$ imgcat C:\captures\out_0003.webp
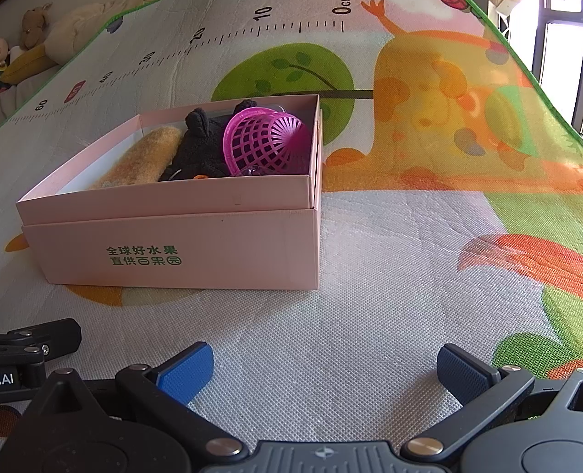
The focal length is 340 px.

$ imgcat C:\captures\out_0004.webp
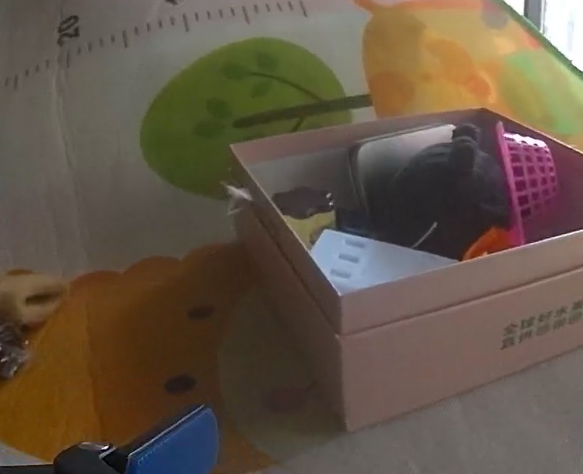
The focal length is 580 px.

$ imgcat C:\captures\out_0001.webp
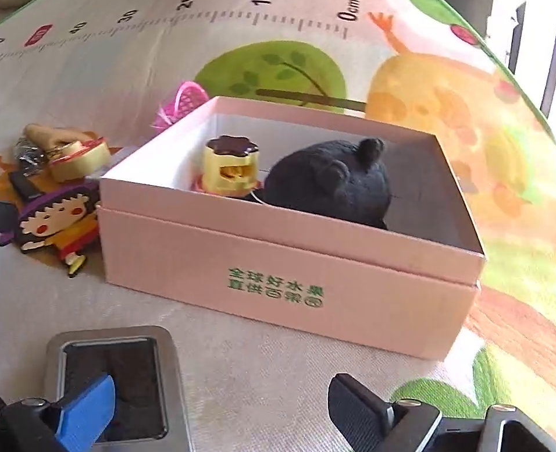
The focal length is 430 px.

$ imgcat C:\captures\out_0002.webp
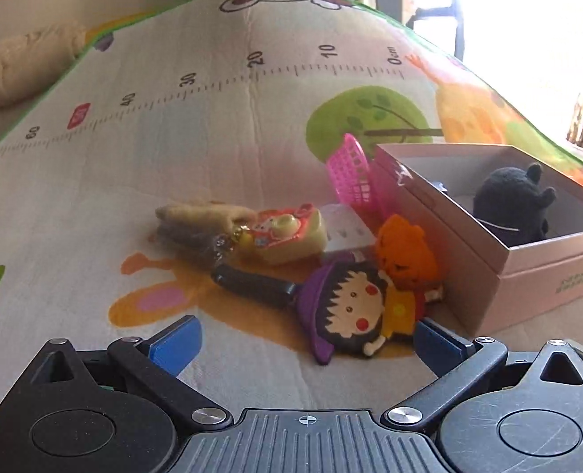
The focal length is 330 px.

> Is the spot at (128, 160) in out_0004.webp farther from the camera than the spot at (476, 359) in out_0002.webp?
yes
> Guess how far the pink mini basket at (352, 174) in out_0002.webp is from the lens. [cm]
approximately 30.7 cm
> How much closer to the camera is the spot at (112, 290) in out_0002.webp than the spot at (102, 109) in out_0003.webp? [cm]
19.3 cm
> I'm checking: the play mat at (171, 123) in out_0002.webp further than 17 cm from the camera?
yes
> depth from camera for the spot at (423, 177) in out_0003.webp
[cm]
approximately 29.4 cm
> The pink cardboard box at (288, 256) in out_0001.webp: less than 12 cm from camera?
no
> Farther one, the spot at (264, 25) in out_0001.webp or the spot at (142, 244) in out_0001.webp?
the spot at (264, 25) in out_0001.webp
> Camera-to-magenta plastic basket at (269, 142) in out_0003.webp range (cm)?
approximately 21.5 cm
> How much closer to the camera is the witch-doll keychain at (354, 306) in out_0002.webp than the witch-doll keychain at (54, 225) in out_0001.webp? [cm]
6.8 cm
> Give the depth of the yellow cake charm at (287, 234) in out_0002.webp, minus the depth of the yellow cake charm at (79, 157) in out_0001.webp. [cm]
-8.1 cm
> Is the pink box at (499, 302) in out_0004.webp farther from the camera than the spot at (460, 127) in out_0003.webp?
no
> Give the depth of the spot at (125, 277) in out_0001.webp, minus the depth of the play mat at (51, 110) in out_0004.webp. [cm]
-18.4 cm
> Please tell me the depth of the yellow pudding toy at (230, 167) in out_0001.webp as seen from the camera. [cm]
approximately 33.4 cm
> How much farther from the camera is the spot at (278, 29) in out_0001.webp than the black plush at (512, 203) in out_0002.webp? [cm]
21.7 cm
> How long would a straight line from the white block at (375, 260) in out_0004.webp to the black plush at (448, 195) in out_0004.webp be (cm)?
approximately 5.8 cm
